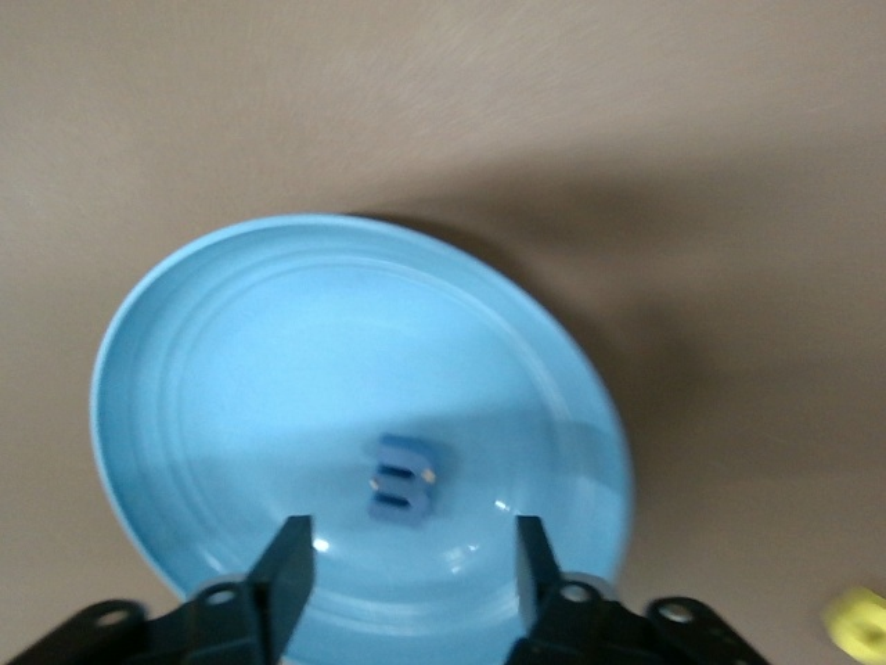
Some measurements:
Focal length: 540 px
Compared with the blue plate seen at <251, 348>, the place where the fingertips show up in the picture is lower.
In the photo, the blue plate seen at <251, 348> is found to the left of the gripper.
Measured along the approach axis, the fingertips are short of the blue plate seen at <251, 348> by 1.6 inches.
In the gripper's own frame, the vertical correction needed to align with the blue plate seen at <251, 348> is 2.2 inches up.
